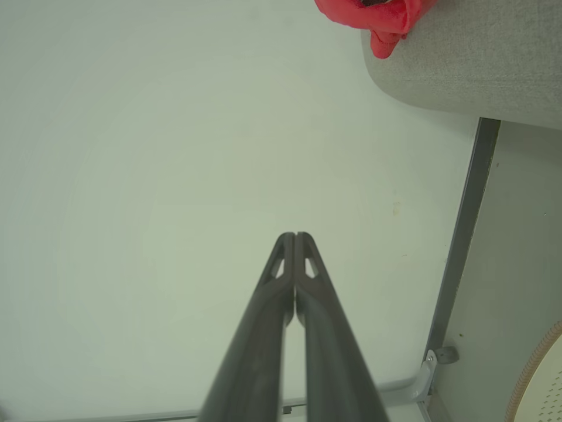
**Question:** Is the spot at pixel (322, 73) further back in the scene than the spot at pixel (18, 282)?
**Answer:** no

**Question:** What distance is the spot at pixel (210, 293) from the camera at?
**Answer:** It's about 67.3 centimetres away.

**Question:** If you measured from the camera, would the spot at pixel (24, 238) or the spot at pixel (449, 270) be closer?
**Answer:** The spot at pixel (24, 238) is closest.

**Question:** Estimate how far from the lens the spot at pixel (267, 207) is.
**Answer:** It's roughly 59.2 centimetres from the lens.

**Question:** Let me know the depth of the spot at pixel (476, 250).
**Answer:** I'd say 62.6 centimetres.

**Question:** how far apart the spot at pixel (267, 207) and the spot at pixel (449, 270)
**Answer:** About 48.8 centimetres, straight-line.

